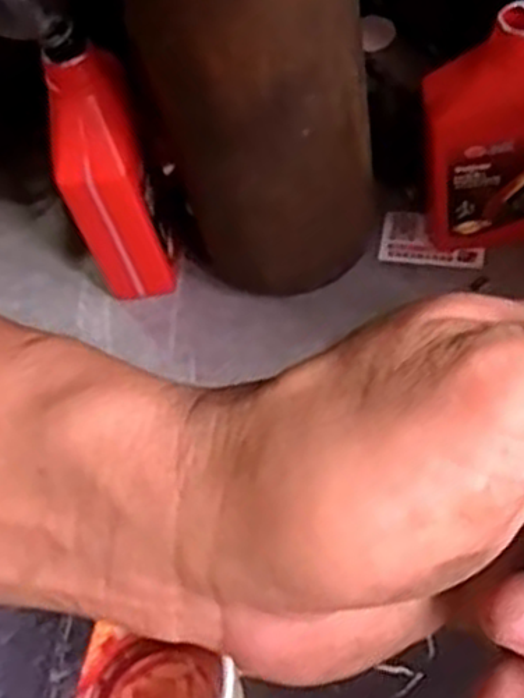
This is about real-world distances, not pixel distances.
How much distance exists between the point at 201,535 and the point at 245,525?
1.2 centimetres

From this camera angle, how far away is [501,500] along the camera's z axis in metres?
0.182

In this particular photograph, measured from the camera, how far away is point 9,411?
0.221 metres

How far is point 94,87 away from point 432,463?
58.3cm

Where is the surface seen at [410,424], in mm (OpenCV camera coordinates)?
(28, 14, 181)

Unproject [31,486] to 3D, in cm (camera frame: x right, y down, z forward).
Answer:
(-4.9, 2.9, 21.9)

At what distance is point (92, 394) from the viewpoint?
0.215 metres

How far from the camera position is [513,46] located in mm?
641

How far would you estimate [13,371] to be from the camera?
0.742ft

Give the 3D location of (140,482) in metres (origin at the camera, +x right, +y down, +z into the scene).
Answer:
(-0.024, 0.026, 0.205)

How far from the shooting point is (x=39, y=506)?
219 mm

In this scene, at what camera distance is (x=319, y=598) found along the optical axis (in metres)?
0.192

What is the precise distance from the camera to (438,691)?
654 mm

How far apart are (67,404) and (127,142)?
536 mm

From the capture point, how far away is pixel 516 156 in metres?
0.719
